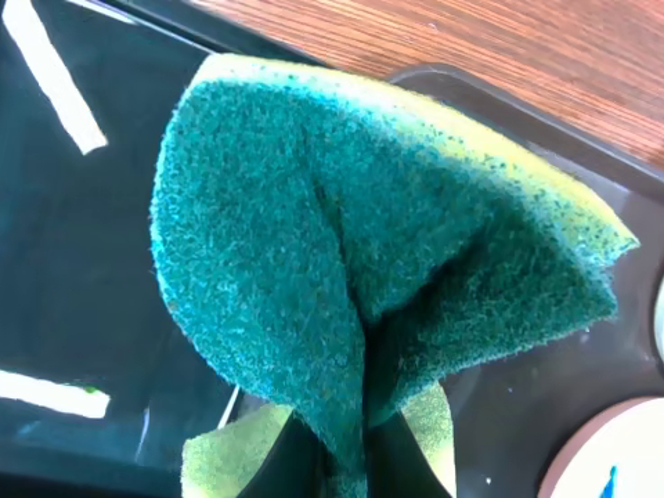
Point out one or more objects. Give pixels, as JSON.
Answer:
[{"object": "folded green sponge", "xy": [363, 262]}]

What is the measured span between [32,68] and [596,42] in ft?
0.994

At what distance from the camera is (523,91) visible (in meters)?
0.257

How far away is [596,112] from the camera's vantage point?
0.268m

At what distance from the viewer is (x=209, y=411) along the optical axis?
0.865 ft

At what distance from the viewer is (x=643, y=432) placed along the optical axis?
32.0cm

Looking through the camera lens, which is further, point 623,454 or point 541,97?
point 623,454

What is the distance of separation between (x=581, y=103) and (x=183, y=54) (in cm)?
22.9

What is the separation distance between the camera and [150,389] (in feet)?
0.836

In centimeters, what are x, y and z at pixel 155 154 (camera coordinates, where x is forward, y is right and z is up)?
(23.0, -8.9, 4.8)

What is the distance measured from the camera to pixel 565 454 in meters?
0.311

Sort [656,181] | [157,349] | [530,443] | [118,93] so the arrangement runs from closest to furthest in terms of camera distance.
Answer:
[118,93] → [157,349] → [656,181] → [530,443]

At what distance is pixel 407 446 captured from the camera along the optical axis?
0.219 ft

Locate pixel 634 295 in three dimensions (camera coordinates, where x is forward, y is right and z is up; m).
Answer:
(0.299, 0.208, -0.032)

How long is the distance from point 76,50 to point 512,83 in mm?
228

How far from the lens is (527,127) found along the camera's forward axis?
256 mm

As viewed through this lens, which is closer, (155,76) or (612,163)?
(155,76)

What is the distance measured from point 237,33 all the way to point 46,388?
211 mm
